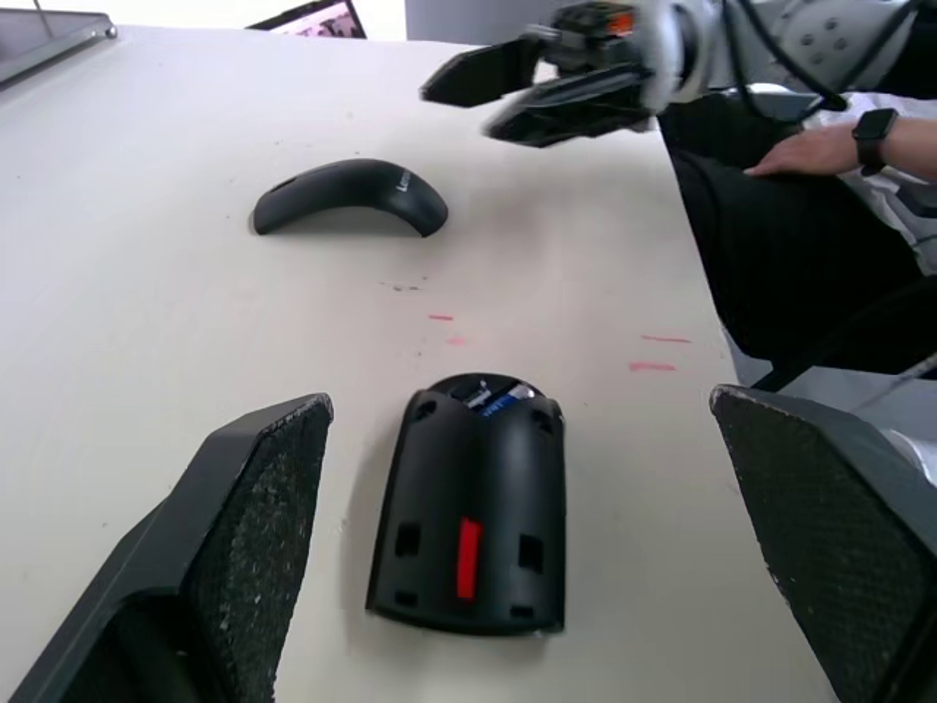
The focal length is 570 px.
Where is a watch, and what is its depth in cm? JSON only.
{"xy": [876, 123], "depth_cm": 73.5}
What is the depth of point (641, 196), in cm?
36.5
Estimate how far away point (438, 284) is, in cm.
29.9
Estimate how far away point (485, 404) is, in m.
0.198
